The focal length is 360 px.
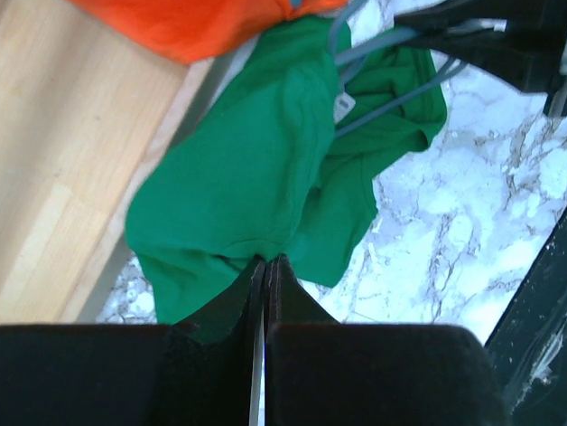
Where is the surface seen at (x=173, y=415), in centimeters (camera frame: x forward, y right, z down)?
(3.5, -1.1, 2.0)

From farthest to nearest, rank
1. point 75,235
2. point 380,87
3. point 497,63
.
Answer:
point 75,235
point 380,87
point 497,63

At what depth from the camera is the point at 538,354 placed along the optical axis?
397mm

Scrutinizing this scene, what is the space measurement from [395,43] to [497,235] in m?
0.254

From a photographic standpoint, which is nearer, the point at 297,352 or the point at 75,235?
the point at 297,352

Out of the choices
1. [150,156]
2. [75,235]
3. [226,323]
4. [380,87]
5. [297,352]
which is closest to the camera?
[297,352]

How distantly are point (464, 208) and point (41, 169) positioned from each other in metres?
0.454

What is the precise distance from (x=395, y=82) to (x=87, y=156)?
0.322 metres

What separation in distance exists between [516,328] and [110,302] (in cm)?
45.6

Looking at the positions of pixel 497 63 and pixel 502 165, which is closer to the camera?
pixel 497 63

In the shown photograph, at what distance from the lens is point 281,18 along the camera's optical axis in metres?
0.336

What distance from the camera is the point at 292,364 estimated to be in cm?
3.1

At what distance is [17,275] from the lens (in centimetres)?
37.5

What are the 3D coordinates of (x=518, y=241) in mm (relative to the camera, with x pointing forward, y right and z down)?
(389, 262, 31)

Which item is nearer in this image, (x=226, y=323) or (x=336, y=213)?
(x=226, y=323)

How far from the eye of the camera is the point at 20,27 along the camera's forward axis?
35.8 cm

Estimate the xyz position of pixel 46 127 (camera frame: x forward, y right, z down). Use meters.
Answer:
(0.365, -0.246, -0.089)

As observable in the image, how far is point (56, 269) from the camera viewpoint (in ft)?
1.231

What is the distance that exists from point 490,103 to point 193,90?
31.1 centimetres

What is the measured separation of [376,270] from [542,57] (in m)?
0.253

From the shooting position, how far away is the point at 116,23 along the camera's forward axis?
33.8 centimetres

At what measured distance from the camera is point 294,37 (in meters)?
0.349

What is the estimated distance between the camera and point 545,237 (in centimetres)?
38.9
